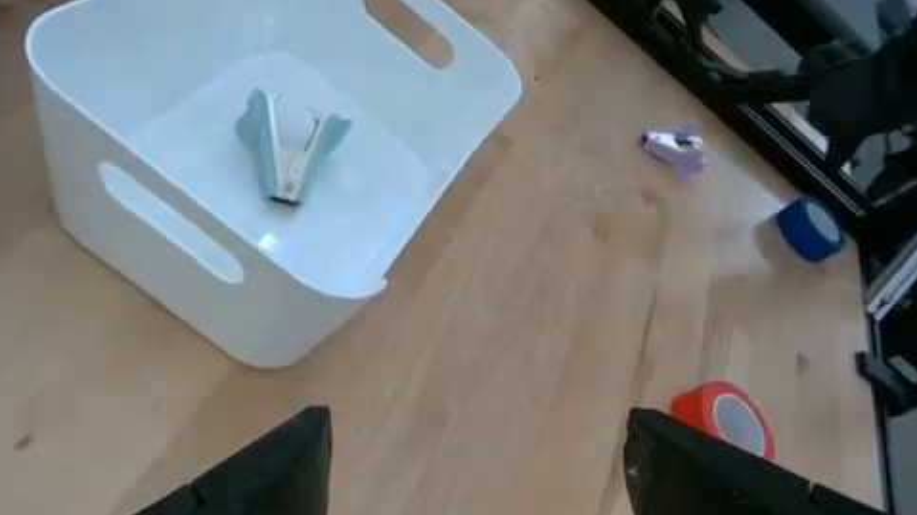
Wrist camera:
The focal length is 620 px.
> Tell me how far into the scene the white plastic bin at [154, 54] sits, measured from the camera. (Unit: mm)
approx. 258 millimeters
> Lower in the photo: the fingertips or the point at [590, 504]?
the point at [590, 504]
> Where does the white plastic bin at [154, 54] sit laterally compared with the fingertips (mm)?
121 millimeters left
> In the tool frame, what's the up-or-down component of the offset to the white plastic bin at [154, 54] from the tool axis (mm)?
72 millimeters up
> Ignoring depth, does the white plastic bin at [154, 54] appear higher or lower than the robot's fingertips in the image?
higher
